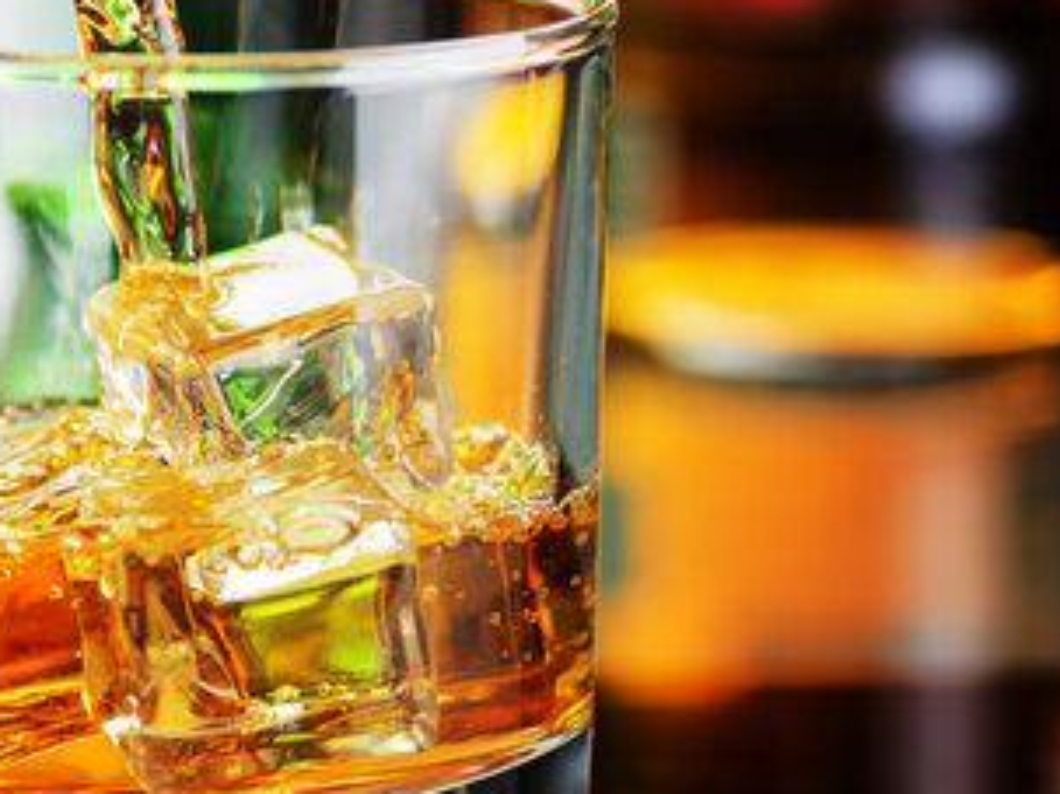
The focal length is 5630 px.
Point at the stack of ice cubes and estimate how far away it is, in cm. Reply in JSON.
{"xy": [260, 515], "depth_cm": 56.0}
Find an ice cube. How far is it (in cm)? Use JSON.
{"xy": [271, 355], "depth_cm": 56.8}
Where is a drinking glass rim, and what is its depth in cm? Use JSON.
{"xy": [232, 61], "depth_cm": 54.8}
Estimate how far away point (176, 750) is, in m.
0.56
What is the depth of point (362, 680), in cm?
55.9
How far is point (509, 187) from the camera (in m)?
0.57
